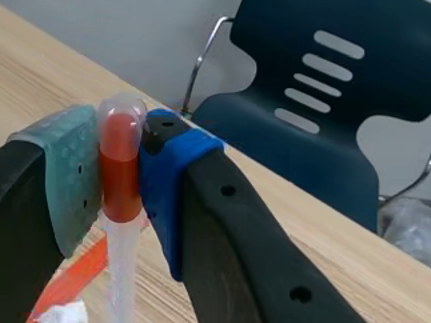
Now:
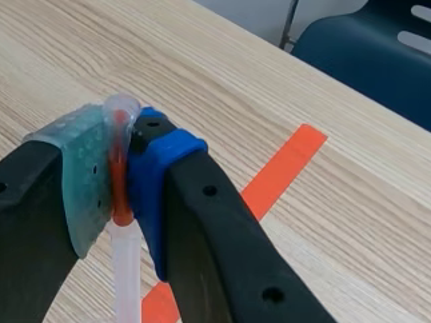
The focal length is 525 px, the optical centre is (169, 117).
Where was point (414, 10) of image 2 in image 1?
[287, 91]
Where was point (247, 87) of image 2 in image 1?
hidden
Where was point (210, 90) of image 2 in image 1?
hidden
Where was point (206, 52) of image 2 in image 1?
hidden
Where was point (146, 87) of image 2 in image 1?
hidden
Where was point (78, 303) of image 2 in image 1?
hidden
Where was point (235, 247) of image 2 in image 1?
on the gripper
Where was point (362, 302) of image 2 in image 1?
hidden
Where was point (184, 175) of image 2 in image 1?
on the gripper
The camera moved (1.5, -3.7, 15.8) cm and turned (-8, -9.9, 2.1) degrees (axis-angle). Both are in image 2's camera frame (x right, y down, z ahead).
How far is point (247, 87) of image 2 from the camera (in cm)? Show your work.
Match in image 1: hidden, so can't triangulate
Depth ≈ 39.0 cm
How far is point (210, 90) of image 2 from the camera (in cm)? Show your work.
Match in image 1: hidden, so can't triangulate
Depth ≈ 38.2 cm
